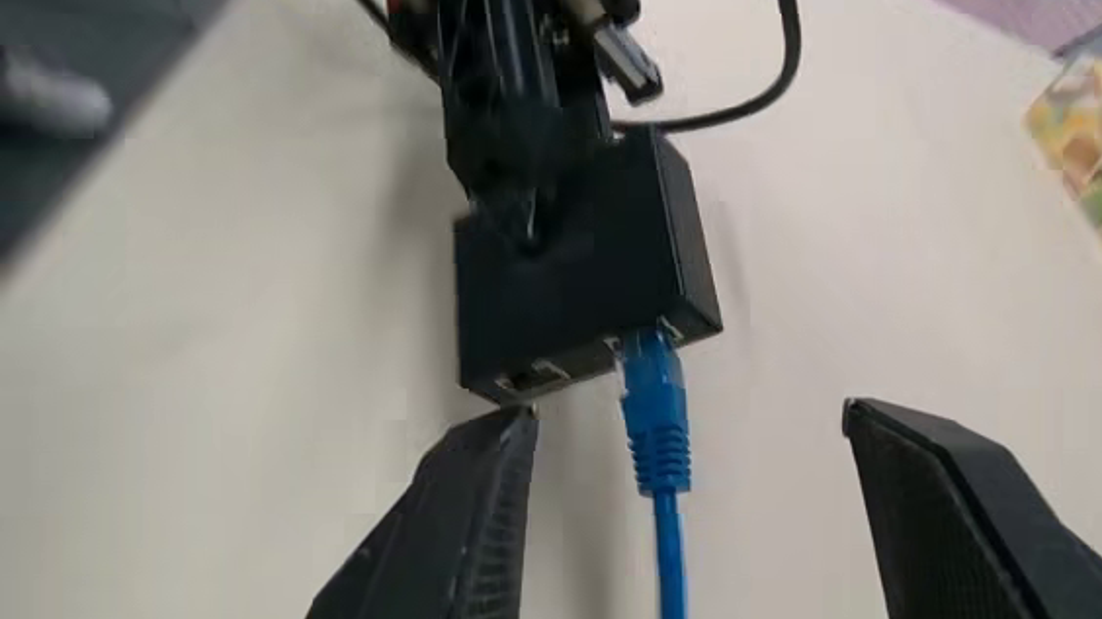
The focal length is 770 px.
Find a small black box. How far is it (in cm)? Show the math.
Position in the image: (618, 268)
Endpoints: (458, 308), (699, 223)
Size in pixels = √((699 − 458)² + (308 − 223)²) = 256 px
Real size ≈ 5.8 cm
Distance = focal length × real size ÷ size in pixels = 770 × 5.8 ÷ 256 = 17.4 cm
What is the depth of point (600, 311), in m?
0.16
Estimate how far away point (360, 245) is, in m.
0.25
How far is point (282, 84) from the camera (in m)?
0.28
